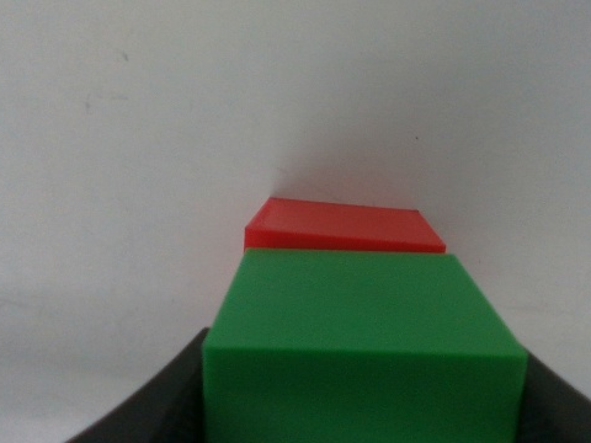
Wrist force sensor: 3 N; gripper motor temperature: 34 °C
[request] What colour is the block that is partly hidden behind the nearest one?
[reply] Red
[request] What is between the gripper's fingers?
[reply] A green block
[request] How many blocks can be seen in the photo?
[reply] Two
[request] Depth reading at the spot at pixel [538, 378], in centimeters?
[reply] About 9.3 centimeters.
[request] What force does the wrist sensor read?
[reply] 3 N
[request] How far off is the red cube at [344, 228] from the green cube at [362, 345], in centimeters?
[reply] About 6.4 centimeters.
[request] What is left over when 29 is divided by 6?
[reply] When 29 is divided by 6, the remainder is 5.
[request] How far is it from the spot at pixel [538, 378] over to the spot at pixel [219, 201], in centimeters?
[reply] About 11.8 centimeters.
